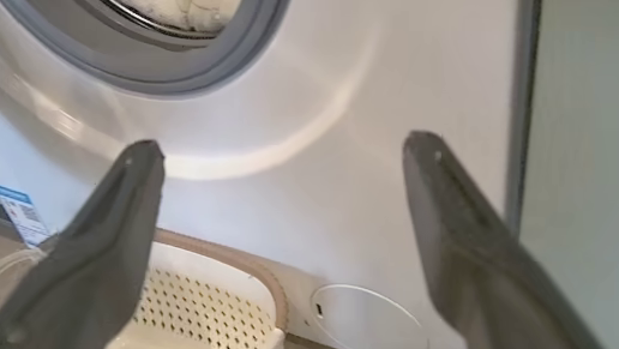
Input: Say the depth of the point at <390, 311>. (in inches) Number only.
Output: 21.0
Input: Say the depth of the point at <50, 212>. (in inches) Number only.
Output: 26.8
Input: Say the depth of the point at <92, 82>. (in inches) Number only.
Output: 20.2
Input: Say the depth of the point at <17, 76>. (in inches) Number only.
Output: 21.3
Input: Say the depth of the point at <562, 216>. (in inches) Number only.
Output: 15.4
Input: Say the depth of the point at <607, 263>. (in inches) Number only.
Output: 15.9
